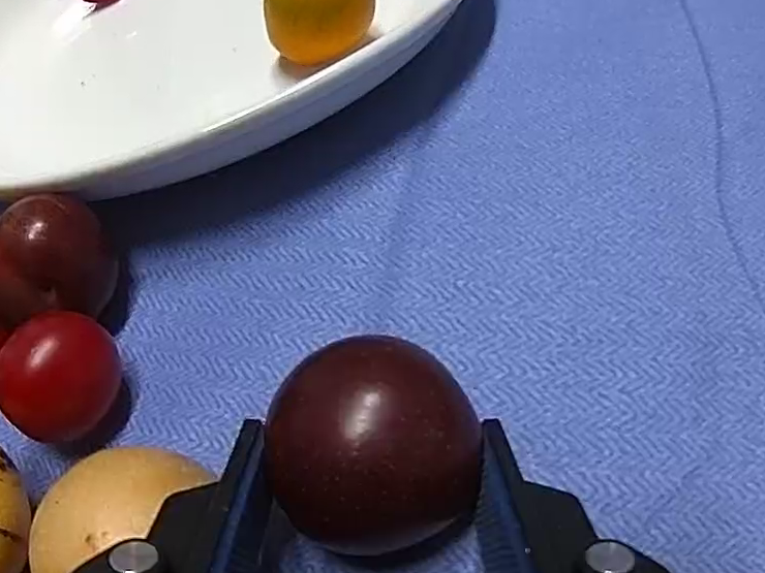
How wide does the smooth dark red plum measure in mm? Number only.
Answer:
38
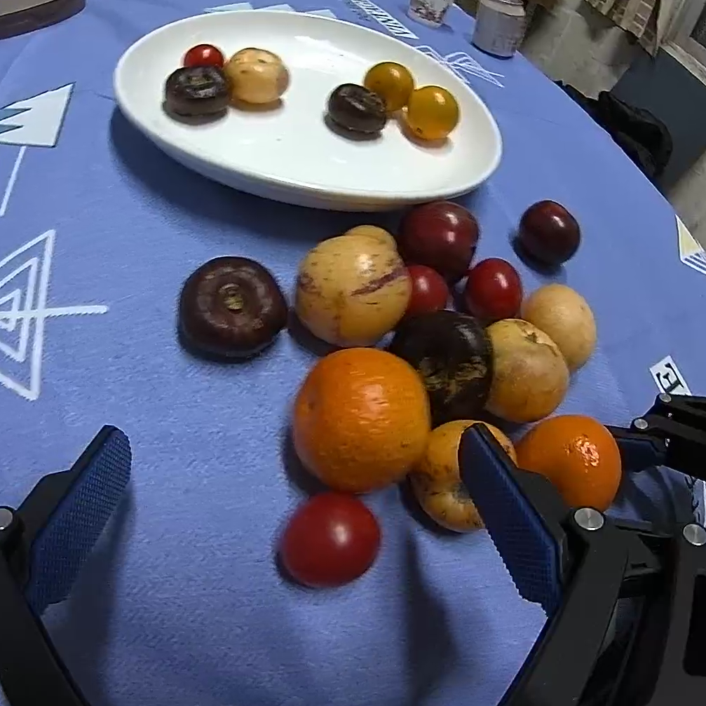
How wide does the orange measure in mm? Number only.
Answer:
44
